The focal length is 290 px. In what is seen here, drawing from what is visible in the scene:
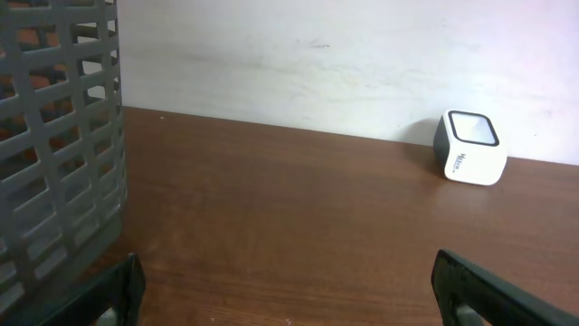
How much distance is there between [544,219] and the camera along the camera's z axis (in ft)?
1.409

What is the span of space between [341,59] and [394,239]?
1.187 ft

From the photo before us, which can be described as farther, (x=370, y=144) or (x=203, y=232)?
(x=370, y=144)

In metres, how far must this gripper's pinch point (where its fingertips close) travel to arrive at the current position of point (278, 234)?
0.268

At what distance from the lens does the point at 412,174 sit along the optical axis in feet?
1.687

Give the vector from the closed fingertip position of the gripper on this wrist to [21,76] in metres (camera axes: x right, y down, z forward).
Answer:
(-0.158, -0.085, 0.076)

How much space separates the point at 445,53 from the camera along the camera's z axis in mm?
538

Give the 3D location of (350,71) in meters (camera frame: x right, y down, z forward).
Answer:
(0.117, -0.182, 0.578)

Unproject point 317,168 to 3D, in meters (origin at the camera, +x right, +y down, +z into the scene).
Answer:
(0.046, 0.009, 0.502)

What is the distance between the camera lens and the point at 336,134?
0.631m

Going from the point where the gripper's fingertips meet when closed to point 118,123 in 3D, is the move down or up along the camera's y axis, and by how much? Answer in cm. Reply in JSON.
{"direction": "up", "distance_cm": 7.2}

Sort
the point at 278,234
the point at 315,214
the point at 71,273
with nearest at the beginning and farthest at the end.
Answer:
the point at 71,273 < the point at 278,234 < the point at 315,214

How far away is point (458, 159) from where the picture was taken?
48.4 cm

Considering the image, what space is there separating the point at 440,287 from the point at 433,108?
0.574m

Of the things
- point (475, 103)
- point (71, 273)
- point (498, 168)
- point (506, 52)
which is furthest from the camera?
point (475, 103)

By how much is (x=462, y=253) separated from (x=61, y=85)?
1.413ft

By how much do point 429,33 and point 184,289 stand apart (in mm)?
557

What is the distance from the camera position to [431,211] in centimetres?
42.4

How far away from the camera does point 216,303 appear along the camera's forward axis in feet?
0.886

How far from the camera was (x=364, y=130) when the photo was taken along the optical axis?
633mm

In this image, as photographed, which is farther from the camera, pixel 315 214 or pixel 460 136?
pixel 460 136

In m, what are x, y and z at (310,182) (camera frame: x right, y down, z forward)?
(0.031, 0.029, 0.463)

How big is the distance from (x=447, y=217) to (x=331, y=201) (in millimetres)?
165

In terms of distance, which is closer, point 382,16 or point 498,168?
point 498,168

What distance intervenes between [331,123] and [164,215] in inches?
15.54

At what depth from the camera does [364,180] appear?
48.2cm

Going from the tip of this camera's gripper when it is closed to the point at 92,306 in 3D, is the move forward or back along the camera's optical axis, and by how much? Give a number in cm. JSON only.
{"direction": "back", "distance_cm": 2.5}
